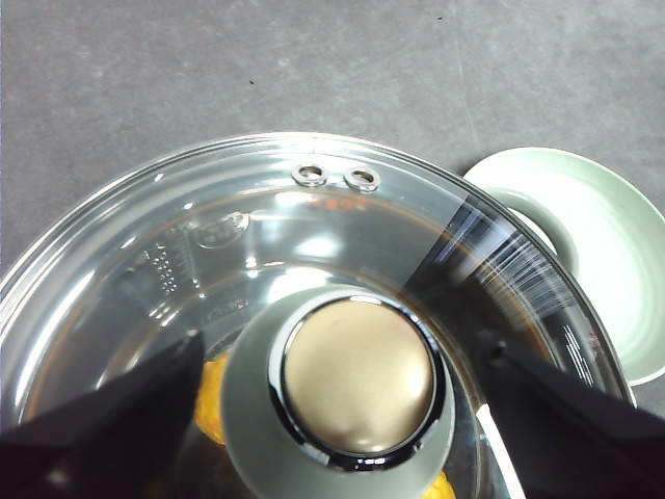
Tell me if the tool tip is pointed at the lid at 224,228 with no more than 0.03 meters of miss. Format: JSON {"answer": false}
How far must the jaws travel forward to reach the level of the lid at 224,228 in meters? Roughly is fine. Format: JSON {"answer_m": 0.09}
